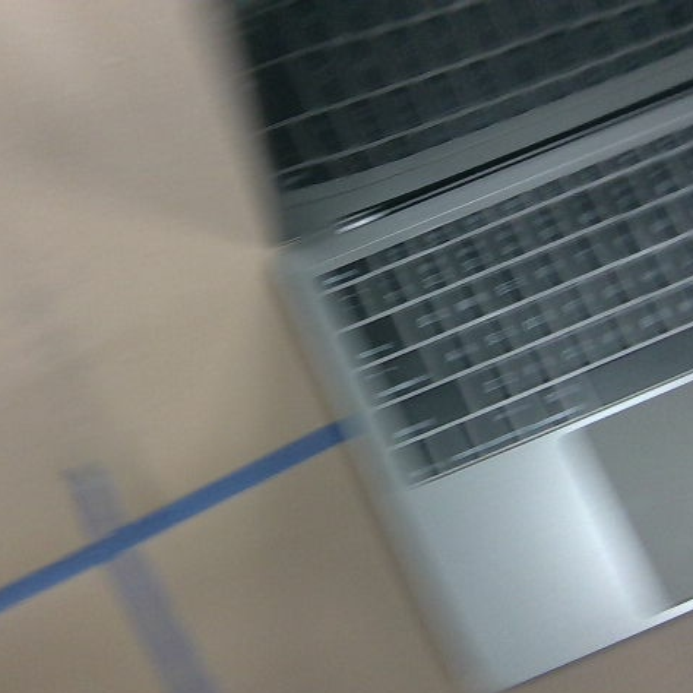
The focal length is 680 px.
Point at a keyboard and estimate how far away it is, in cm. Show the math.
Pixel: (601, 284)
Endpoints: (540, 186), (627, 397)
Size in the image = sqrt((627 - 540)^2 + (397 - 186)^2) = 228 px
True size ≈ 10.4 cm
Distance from the camera = focal length * true size / size in the image = 680 * 10.4 / 228 = 31.0 cm
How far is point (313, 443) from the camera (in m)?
0.31
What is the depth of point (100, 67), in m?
0.32
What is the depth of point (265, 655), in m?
0.30
